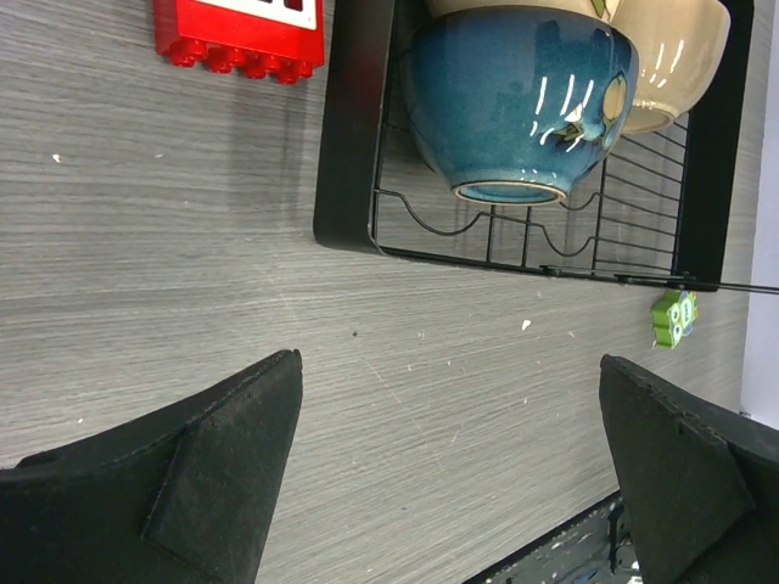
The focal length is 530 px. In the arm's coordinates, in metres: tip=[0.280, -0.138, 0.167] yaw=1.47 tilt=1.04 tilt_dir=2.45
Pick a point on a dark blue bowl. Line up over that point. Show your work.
Dark blue bowl: pixel (520, 73)
Going straight down, the gripper lands at: (237, 314)
Error right in the image: about 0.075 m
Error up in the image: about 0.105 m
Image right, in the arm's axes = (cos(yaw), sin(yaw)) = (cos(1.47), sin(1.47)) = (0.101, 0.995)
Image up, in the arm's axes = (-sin(yaw), cos(yaw)) = (-0.995, 0.101)
Move = error right * image right + error up * image up = 0.075 * (0.101, 0.995) + 0.105 * (-0.995, 0.101) = (-0.097, 0.085) m
Target = tip + move = (0.280, -0.138) + (-0.097, 0.085) = (0.183, -0.053) m
Distance to move = sqrt((-0.097)^2 + 0.085^2) = 0.129 m
Lined up before moving (within 0.02 m)? 0.129 >= 0.02, so no
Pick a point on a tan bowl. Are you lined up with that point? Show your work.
Tan bowl: pixel (678, 29)
Going straight down, the gripper lands at: (237, 314)
Error right in the image: about 0.223 m
Error up in the image: about 0.166 m
Image right, in the arm's axes = (cos(yaw), sin(yaw)) = (cos(1.47), sin(1.47)) = (0.101, 0.995)
Image up, in the arm's axes = (-sin(yaw), cos(yaw)) = (-0.995, 0.101)
Move = error right * image right + error up * image up = 0.223 * (0.101, 0.995) + 0.166 * (-0.995, 0.101) = (-0.143, 0.239) m
Target = tip + move = (0.280, -0.138) + (-0.143, 0.239) = (0.137, 0.101) m
Distance to move = sqrt((-0.143)^2 + 0.239^2) = 0.279 m
Lined up (within 0.02 m)? 0.279 >= 0.02, so no
